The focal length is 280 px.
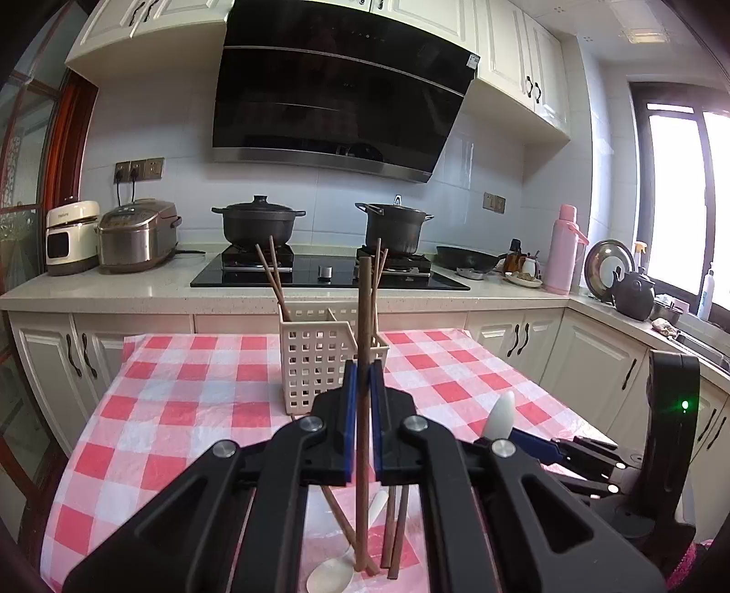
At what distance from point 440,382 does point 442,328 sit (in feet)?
0.952

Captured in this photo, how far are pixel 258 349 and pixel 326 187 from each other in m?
0.800

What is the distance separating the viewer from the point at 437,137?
96.9 cm

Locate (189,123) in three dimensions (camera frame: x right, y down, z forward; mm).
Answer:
(-706, -717, 808)

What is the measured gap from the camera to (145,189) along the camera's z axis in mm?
831

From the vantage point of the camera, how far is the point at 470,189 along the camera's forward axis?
1319mm

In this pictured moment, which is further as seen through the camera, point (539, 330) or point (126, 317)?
point (539, 330)

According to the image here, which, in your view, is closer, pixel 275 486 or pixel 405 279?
pixel 275 486

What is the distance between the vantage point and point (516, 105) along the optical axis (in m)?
0.890

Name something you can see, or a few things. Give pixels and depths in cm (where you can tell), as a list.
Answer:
- pink flask (564,249): 94.9 cm
- brown wooden chopstick (364,319)
- rice cooker (137,235): 59.7 cm

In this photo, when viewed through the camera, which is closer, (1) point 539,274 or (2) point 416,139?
(2) point 416,139

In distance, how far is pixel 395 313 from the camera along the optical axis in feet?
2.272

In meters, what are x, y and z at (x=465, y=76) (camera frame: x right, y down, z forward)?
(0.386, -0.850, 0.764)

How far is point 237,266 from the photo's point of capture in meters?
0.731

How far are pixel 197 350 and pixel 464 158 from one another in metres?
1.415

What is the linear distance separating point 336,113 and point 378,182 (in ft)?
1.299

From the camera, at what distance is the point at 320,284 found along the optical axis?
2.252 ft

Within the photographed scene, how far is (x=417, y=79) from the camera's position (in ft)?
2.515
